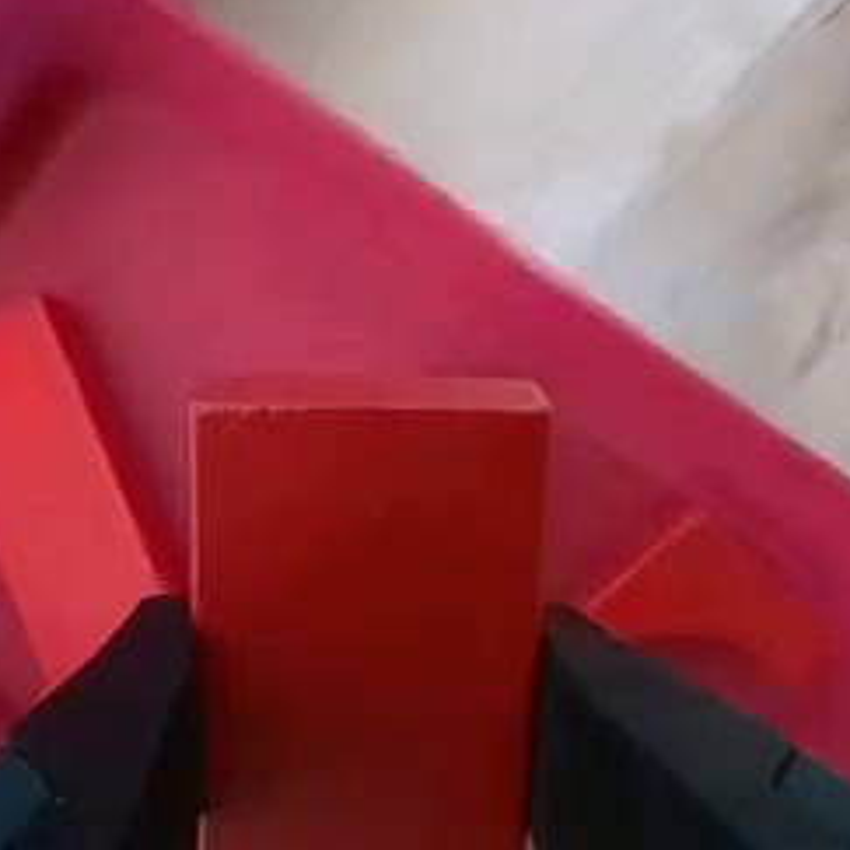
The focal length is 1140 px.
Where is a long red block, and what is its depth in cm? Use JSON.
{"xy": [8, 390], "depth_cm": 20.6}
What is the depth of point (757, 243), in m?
0.194
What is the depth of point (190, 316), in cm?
21.3
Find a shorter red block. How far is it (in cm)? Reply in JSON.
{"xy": [697, 592], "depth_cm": 18.9}
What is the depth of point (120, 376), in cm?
21.6
